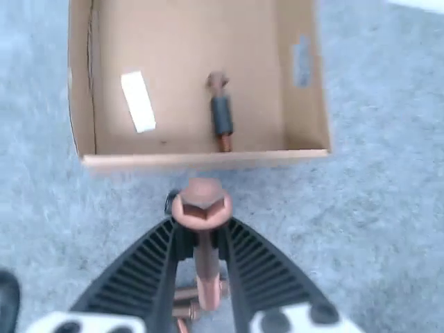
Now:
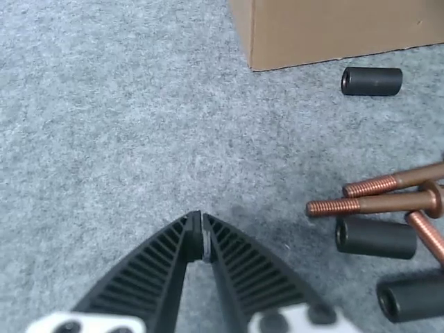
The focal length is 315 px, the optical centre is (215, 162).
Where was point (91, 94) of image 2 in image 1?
out of view
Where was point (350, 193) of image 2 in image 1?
hidden
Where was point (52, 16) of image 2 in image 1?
out of view
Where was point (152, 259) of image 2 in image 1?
on the gripper
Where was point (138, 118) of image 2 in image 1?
out of view
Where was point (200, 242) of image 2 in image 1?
moved
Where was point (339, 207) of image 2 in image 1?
hidden
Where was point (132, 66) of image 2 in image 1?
out of view
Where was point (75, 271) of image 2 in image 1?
out of view
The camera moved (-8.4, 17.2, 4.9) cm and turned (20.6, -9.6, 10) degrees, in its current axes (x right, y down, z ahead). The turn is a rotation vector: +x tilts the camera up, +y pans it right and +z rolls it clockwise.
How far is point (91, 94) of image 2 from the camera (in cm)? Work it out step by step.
In image 1: out of view, so can't triangulate
Depth by eye ≈ 15.6 cm
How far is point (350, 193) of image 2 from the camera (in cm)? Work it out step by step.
In image 1: hidden, so can't triangulate
Depth by eye ≈ 13.8 cm
